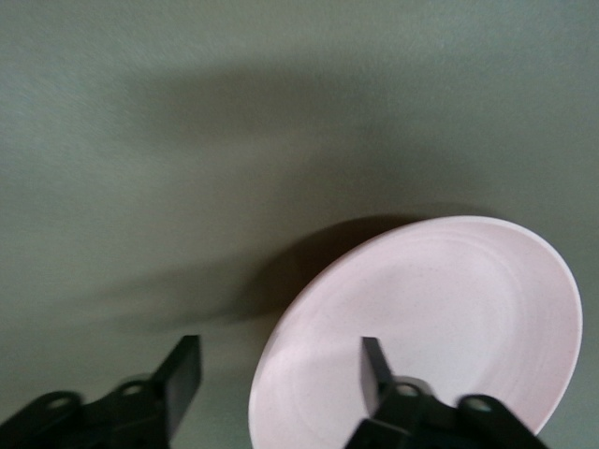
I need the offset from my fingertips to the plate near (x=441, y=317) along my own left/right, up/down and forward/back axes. 9 centimeters right, 1 centimeter up and 5 centimeters forward.
